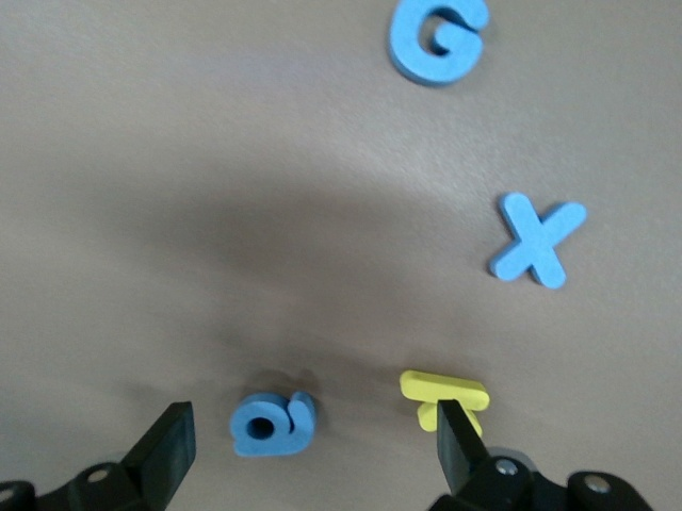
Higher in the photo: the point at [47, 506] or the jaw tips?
The jaw tips.
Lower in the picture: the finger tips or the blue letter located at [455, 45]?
The finger tips.
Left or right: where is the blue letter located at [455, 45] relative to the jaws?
Right.
